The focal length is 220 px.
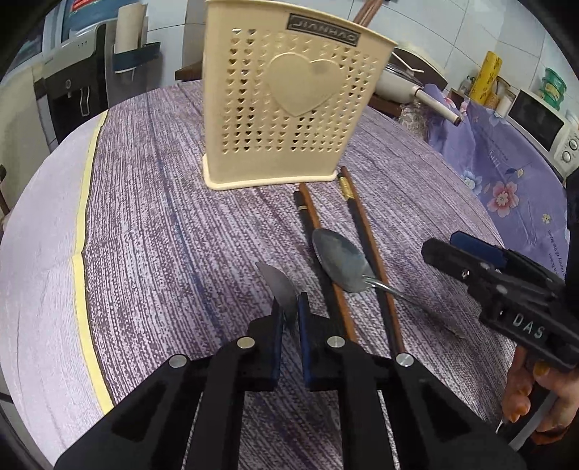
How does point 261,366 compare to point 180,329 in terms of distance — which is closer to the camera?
point 261,366

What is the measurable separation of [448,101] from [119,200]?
37.93 inches

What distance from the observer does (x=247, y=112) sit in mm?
133

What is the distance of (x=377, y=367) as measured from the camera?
0.06 m

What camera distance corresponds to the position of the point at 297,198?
188 mm

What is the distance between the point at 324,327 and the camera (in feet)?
0.28

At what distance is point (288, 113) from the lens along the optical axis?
142mm

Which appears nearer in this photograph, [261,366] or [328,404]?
[261,366]

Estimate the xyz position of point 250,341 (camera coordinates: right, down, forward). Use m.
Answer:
(-0.014, 0.035, 0.073)

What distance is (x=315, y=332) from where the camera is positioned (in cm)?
8.1

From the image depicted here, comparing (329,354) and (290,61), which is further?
(290,61)

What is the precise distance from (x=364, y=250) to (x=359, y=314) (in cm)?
5.5

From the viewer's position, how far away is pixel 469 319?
150 millimetres

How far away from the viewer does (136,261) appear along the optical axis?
0.13m

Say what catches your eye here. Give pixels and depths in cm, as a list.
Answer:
- metal spoon (279,289): 12.6 cm
- desk (163,223): 14.8 cm

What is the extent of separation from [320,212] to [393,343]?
120mm

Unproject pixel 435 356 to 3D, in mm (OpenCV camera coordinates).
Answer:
(111, 86, 126)

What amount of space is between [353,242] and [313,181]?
7.5cm
